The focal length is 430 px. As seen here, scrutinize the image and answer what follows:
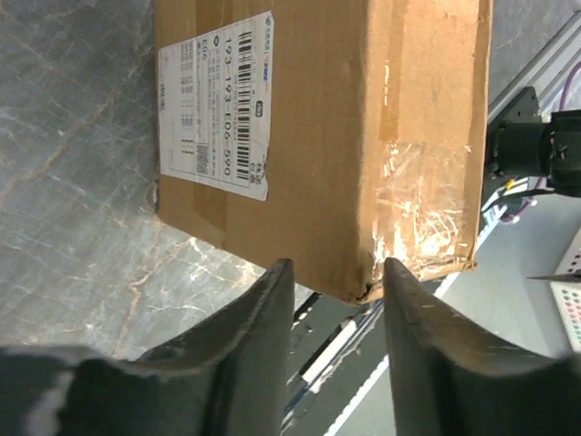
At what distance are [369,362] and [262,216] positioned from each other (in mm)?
299

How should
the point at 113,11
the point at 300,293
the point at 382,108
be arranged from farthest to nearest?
1. the point at 300,293
2. the point at 113,11
3. the point at 382,108

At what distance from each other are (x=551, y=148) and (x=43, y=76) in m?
0.45

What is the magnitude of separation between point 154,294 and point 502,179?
0.42 metres

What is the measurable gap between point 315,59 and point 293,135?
2.8 centimetres

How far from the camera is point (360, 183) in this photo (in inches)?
5.36

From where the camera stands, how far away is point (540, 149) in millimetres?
438

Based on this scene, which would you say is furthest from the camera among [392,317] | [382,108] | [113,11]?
[113,11]

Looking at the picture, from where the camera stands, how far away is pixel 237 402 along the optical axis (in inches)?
2.75

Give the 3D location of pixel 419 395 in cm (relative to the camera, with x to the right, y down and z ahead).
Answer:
(2.3, 3.2, 7.6)

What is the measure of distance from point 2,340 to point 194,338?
0.23m

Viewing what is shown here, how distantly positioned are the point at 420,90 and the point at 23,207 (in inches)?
8.92

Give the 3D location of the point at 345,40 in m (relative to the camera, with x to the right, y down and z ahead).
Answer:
(0.017, -0.056, 0.135)

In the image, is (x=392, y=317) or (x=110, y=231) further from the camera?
(x=110, y=231)

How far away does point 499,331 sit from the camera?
56.3 centimetres

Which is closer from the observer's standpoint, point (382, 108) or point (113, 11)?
point (382, 108)

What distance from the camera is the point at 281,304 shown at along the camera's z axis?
11.5 cm

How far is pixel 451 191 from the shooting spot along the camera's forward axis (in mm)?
168

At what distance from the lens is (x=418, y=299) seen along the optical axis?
10.0 centimetres

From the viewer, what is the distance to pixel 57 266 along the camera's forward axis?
272mm

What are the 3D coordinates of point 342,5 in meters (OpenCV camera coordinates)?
(0.016, -0.067, 0.134)

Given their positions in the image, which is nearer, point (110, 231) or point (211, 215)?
point (211, 215)

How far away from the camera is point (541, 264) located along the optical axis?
0.61m
